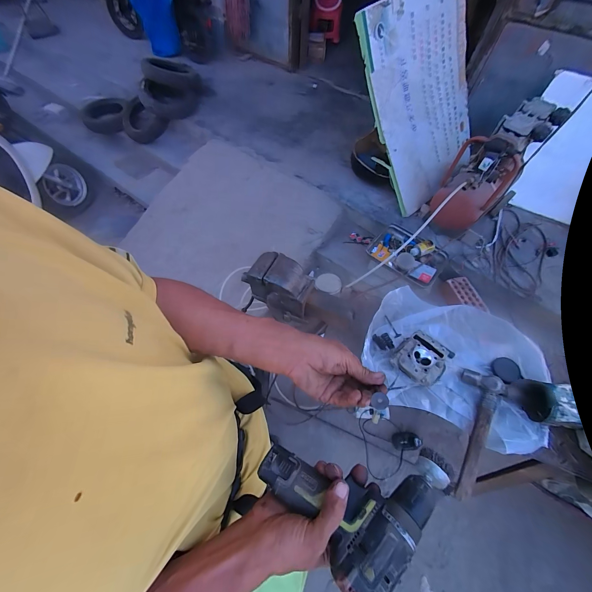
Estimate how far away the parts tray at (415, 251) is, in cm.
135.0
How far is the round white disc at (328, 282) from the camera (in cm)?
85.8
